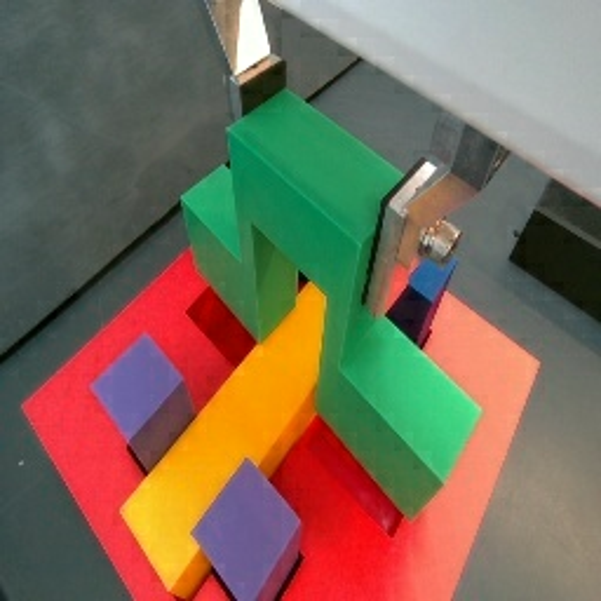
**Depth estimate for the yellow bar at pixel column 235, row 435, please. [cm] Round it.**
18 centimetres

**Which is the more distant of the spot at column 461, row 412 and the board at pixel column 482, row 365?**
The board at pixel column 482, row 365

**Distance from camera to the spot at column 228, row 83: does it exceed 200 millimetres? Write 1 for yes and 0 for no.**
0

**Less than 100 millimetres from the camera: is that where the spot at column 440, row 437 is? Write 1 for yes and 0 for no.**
0

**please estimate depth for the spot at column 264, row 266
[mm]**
182 millimetres

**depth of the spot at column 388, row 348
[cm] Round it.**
17 centimetres

